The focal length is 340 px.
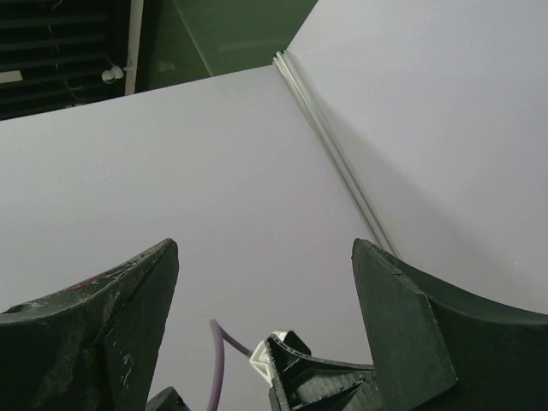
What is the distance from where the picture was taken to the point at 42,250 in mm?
583

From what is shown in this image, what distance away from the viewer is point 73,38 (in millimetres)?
1859

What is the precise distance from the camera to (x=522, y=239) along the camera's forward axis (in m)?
0.60

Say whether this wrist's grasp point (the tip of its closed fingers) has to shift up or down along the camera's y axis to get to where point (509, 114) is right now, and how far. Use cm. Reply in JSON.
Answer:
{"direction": "up", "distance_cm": 17.4}

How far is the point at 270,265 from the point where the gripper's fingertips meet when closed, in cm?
58.9

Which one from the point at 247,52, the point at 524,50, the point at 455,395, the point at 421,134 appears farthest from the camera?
the point at 247,52

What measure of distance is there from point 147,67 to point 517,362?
7.924 feet

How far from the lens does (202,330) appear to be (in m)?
0.64

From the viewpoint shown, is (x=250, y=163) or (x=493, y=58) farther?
(x=250, y=163)

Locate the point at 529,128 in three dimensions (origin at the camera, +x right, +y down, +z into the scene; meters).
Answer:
(0.406, -0.127, 0.526)

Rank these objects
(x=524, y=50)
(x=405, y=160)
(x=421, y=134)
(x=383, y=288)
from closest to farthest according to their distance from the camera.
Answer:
(x=383, y=288)
(x=524, y=50)
(x=421, y=134)
(x=405, y=160)

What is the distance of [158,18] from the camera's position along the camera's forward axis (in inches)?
69.28

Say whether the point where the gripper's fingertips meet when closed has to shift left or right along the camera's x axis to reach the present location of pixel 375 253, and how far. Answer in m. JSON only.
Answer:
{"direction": "right", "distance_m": 0.042}

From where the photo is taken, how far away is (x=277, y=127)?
0.85m

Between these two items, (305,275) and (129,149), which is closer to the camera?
(129,149)

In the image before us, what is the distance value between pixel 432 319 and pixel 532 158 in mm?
610

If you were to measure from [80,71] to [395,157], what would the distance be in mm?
2088

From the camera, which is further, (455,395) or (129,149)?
(129,149)

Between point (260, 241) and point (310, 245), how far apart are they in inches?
4.83

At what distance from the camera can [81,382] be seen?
7.3 centimetres

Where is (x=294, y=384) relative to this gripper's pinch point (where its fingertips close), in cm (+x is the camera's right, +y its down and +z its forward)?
(1.8, 10.4, 8.5)

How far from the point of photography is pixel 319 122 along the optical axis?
856 mm

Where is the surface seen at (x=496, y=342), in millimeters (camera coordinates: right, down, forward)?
(38, 23, 56)

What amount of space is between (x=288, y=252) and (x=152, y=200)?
12.18 inches

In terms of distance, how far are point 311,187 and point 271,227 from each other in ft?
0.51

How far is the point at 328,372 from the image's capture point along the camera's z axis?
226mm

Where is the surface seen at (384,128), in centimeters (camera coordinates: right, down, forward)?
(24.5, -17.8, 74.3)
